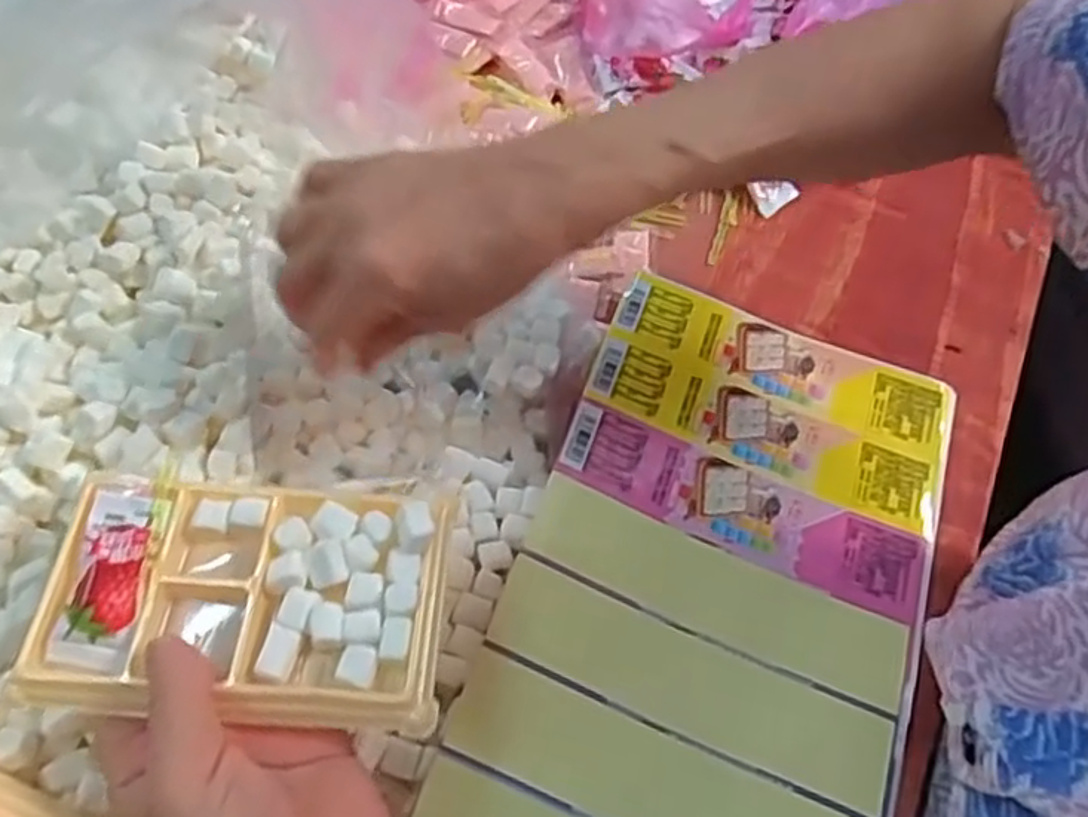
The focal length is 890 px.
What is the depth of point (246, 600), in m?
0.293
